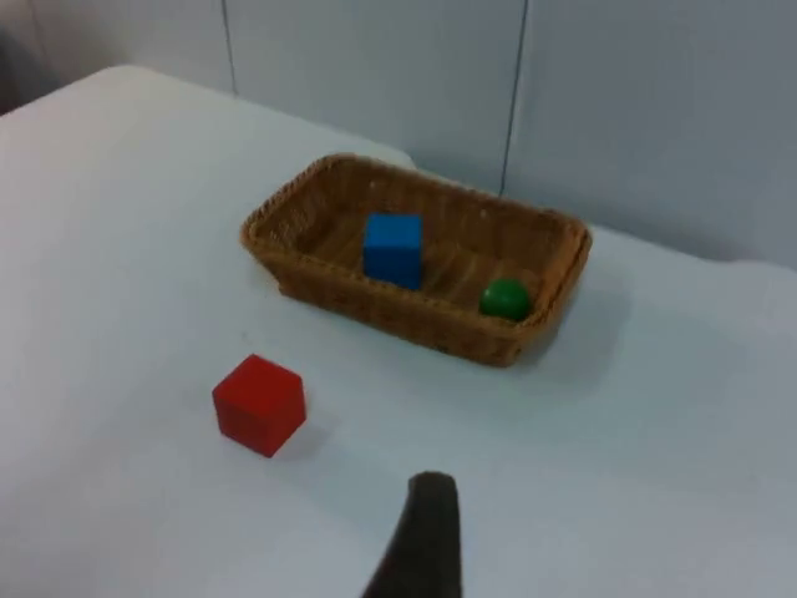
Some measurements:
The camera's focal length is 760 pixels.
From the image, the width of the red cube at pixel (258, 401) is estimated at 6.6 cm.
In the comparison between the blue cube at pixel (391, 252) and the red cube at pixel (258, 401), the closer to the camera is the red cube.
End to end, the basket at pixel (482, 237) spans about 30.2 cm.
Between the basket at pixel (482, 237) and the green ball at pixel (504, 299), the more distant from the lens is the basket.
